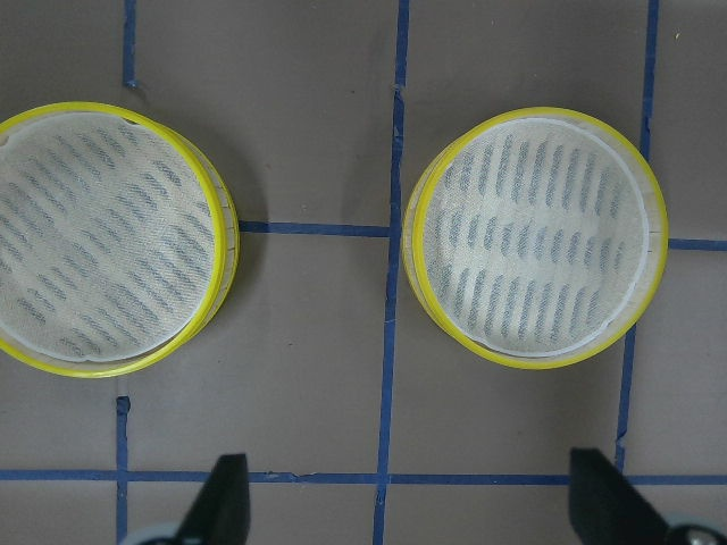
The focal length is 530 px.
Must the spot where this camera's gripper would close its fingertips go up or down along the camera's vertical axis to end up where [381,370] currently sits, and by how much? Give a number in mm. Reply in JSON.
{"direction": "down", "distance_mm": 34}

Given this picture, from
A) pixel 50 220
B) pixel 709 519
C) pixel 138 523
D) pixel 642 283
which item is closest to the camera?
pixel 50 220

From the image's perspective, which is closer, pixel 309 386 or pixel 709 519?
pixel 309 386

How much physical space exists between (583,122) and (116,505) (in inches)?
21.45

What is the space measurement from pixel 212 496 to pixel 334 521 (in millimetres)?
432

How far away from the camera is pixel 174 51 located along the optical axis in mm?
465

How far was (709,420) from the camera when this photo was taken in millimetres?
528

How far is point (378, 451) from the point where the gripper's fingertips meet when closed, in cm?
36.6

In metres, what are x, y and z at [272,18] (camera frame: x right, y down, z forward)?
(-0.083, -0.227, 0.468)

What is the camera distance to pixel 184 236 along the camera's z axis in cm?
44.5

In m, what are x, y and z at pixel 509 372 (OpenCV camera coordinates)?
(0.140, 0.096, 0.512)

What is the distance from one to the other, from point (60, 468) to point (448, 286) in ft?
1.303

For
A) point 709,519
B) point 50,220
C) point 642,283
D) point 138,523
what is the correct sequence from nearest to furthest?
1. point 50,220
2. point 642,283
3. point 138,523
4. point 709,519

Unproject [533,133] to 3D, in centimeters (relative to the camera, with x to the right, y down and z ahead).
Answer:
(14.9, -12.5, 46.6)

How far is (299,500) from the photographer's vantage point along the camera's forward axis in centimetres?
50.7

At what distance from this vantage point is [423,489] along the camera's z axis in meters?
0.514

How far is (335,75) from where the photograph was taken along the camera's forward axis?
0.476 meters

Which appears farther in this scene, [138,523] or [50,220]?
[138,523]

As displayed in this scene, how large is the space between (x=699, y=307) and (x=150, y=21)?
0.581 metres

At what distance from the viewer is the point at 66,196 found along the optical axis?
16.98 inches

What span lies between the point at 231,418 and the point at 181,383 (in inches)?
2.24

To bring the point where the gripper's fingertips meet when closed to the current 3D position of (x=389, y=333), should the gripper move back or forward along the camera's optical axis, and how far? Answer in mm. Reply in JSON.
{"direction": "forward", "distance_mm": 340}

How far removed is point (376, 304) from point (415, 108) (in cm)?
18.5

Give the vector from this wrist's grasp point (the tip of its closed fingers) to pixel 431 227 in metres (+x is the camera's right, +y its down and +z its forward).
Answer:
(0.046, -0.099, 0.308)

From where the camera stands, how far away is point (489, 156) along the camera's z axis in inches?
18.39

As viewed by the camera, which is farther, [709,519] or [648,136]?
[709,519]

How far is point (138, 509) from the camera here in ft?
1.632
